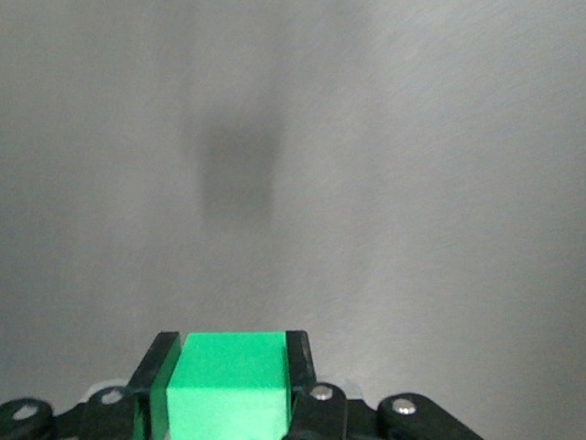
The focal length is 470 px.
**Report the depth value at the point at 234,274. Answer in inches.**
9.8

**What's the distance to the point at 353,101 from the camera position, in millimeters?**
226

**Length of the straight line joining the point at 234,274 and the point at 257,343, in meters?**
0.103

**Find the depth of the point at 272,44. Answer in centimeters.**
22.0

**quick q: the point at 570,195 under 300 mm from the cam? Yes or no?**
yes

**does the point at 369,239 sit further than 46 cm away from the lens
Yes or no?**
no

